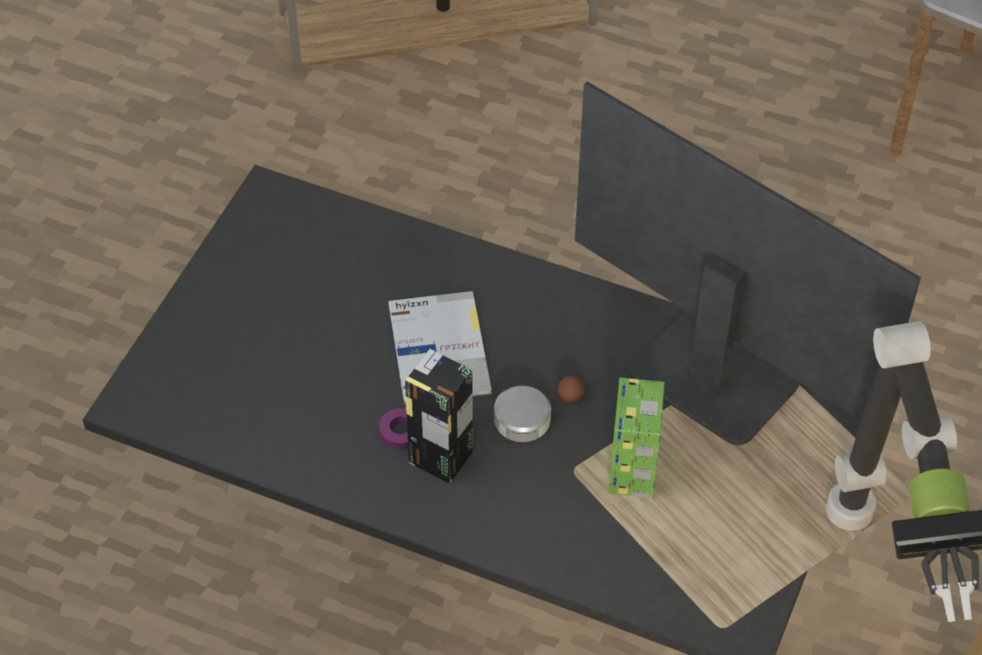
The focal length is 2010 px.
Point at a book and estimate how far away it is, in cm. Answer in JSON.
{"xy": [440, 334], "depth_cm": 311.7}
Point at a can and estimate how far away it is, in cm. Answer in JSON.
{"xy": [522, 413], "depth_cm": 299.4}
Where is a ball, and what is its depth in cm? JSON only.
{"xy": [571, 389], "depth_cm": 302.0}
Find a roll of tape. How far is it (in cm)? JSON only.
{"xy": [389, 434], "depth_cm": 298.9}
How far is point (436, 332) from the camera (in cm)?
311.9
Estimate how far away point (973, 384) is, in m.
4.089
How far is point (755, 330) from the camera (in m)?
2.921
